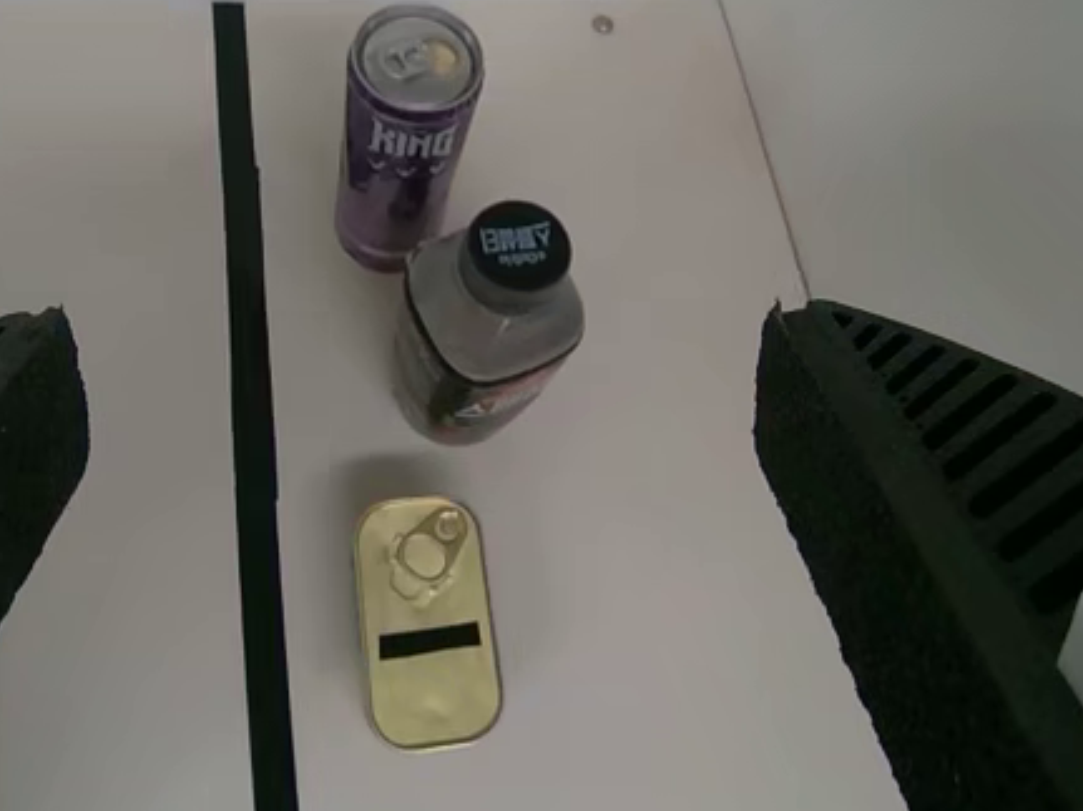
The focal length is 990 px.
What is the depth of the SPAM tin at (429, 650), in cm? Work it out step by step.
True size ≈ 10.0 cm
Edges: (408, 499), (443, 747)
Size in the image = √((443 − 408)² + (747 − 499)²) = 250 px
Depth = focal length × true size / size in the image = 990 × 10.0 / 250 = 39.6 cm
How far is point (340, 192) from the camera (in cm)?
49.0
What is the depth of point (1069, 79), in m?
0.384
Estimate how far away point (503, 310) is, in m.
0.363
